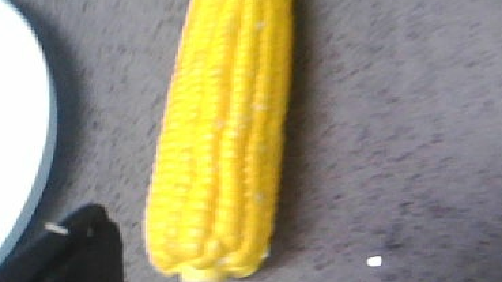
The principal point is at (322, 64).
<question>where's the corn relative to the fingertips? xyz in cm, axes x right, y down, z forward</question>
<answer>[-4.2, 1.9, 12.0]</answer>
